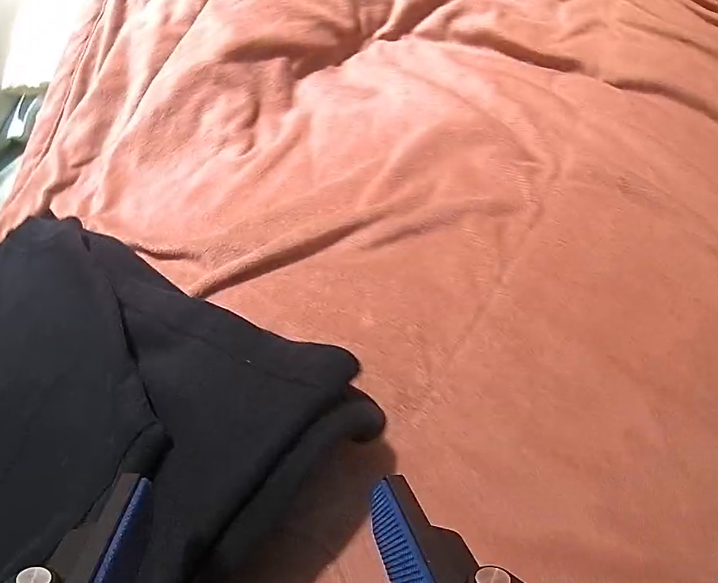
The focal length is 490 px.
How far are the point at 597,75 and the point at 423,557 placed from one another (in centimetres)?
25.0

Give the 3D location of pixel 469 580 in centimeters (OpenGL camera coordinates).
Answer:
(2.1, -4.9, -7.8)

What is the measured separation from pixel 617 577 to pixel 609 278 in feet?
0.325

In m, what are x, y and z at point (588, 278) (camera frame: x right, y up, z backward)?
(0.082, 0.007, -0.168)

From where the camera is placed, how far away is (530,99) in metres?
0.232

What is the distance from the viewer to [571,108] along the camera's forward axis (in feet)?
0.730

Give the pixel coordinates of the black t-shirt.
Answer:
[47,399]

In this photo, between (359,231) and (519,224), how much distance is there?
6.4 centimetres

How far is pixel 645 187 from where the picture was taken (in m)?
0.186

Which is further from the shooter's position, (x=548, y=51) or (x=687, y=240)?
(x=548, y=51)

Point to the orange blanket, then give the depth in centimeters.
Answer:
[546,240], 18.2 centimeters

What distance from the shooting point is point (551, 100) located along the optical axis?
0.228m

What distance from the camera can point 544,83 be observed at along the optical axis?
239mm

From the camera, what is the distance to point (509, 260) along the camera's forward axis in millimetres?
181

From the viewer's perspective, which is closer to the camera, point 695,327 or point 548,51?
point 695,327

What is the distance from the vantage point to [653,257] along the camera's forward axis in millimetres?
168

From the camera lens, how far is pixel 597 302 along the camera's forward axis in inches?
6.33

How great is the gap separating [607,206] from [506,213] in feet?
0.144
